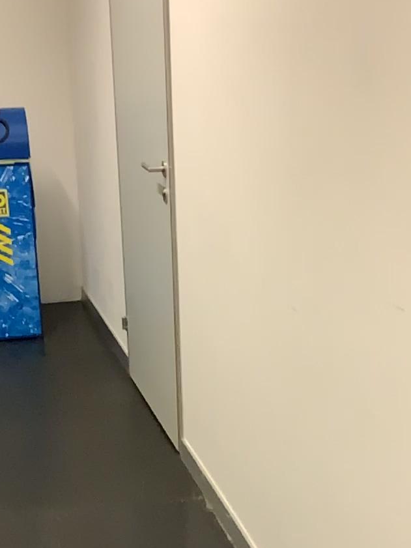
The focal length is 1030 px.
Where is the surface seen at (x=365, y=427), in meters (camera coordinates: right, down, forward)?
(0.31, 0.30, 1.97)

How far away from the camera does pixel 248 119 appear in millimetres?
2561

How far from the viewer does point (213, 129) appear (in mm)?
2861

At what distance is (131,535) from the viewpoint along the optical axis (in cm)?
309

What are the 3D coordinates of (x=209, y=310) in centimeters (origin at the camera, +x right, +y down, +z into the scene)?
(1, 11, 306)

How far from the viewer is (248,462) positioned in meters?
2.79

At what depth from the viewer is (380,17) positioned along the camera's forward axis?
1.78 metres

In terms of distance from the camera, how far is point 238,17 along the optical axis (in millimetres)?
2573

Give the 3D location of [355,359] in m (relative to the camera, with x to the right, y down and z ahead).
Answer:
(0.29, 0.17, 2.00)

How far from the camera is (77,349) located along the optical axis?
4899 mm

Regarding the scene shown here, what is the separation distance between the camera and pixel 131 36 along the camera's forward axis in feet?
12.7

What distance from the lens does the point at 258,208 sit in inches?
100
